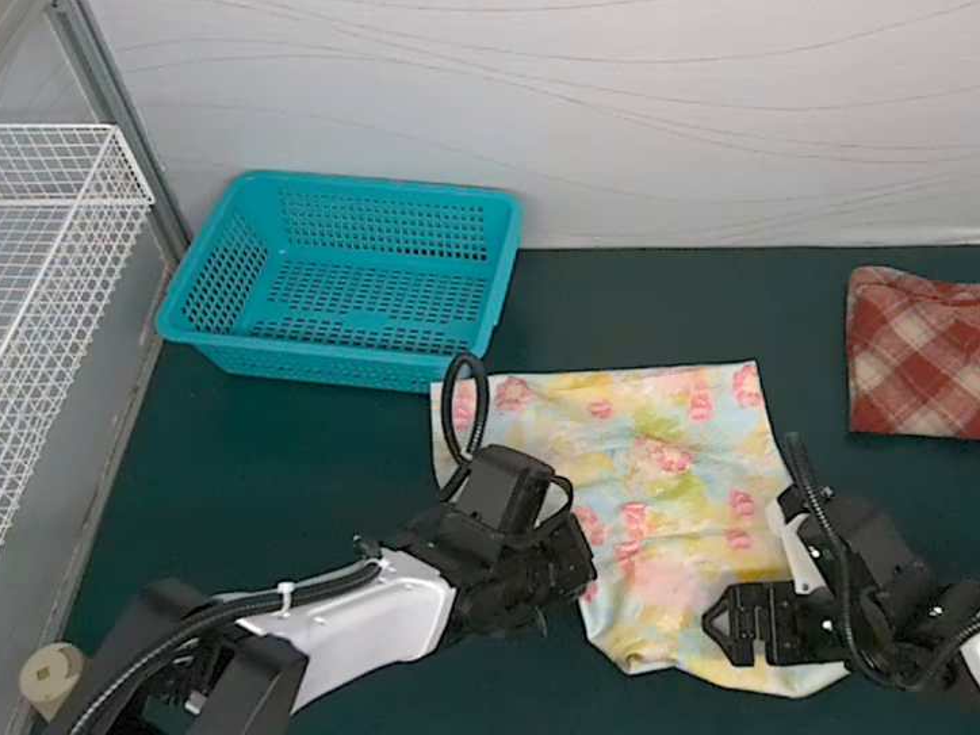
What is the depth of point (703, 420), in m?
1.06
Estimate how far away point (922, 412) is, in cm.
104.7
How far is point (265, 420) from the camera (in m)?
1.13
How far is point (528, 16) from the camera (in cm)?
102.4
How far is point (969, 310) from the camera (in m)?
1.13
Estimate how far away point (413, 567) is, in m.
0.65
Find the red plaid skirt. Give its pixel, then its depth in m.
(965, 362), 1.099 m
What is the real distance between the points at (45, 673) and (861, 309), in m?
0.86
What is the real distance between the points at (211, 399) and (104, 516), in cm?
15.9
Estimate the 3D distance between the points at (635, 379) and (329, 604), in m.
0.57
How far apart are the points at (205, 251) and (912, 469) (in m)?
0.81
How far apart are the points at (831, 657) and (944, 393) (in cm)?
39.4
